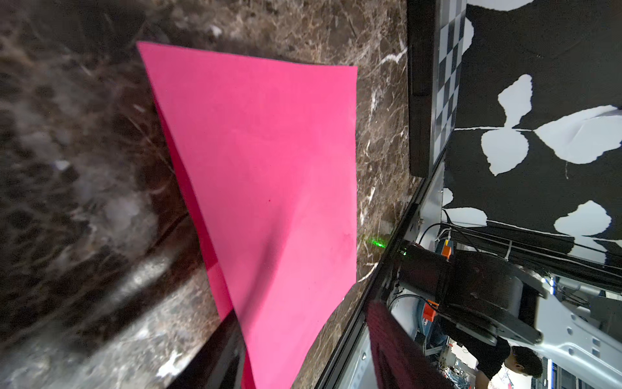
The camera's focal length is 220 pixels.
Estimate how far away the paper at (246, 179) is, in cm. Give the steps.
Physical size ~ 15.1 cm
Edge pixels: (246, 346), (247, 57)
Apparent size = sqrt((247 - 246)**2 + (346 - 57)**2) = 289 px
Depth = focal length * physical size / apparent size = 220 * 15.1 / 289 = 11.5 cm
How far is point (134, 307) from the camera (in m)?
0.090
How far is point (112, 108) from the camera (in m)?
0.075
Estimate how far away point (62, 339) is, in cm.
7.5
